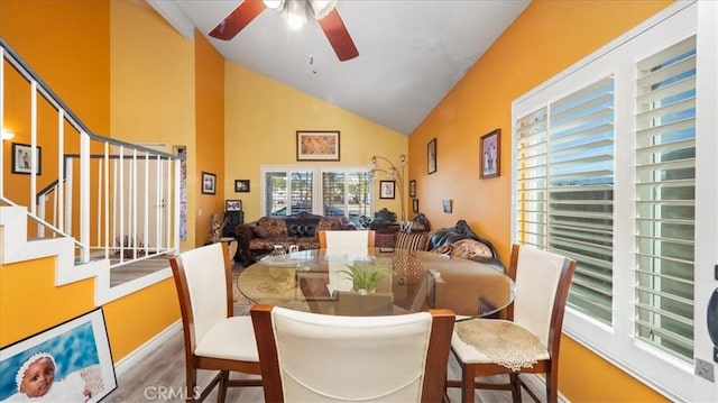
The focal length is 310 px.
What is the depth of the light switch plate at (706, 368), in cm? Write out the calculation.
Opposite edges: (696, 357), (714, 382)
Actual size ≈ 8.1 cm
Size in pixels = √((714 - 696)² + (382 - 357)²) = 31 px
Distance from the camera = focal length · actual size / size in pixels = 310 · 8.1 / 31 = 81.0 cm
